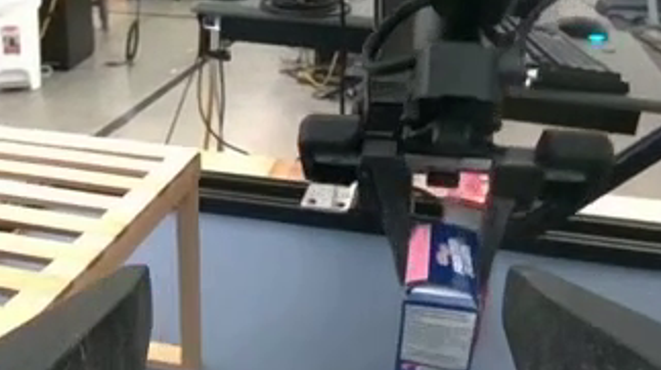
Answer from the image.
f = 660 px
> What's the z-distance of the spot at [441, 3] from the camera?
402 millimeters
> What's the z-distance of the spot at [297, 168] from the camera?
792 millimeters
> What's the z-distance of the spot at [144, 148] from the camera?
414 millimeters
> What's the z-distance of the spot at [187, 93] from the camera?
3727 millimeters
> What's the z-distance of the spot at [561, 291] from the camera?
97 millimeters
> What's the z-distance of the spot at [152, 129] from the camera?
3282 millimeters
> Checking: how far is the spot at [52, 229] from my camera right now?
309 millimeters
